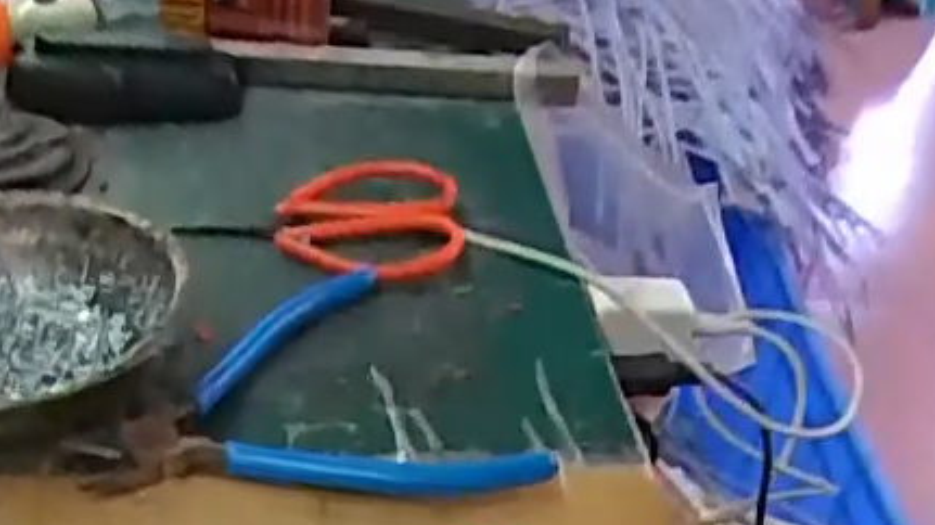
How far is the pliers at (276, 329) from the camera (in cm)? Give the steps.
Edges: (101, 471), (556, 474)
Actual span parallel to the image plane ≈ 15.7 cm
Span in pixels = √((556 - 101)² + (474 - 471)²) = 455 px
Focal length ≈ 1210 px
Distance from the camera = focal length · actual span / span in pixels = 1210 · 15.7 / 455 = 41.8 cm
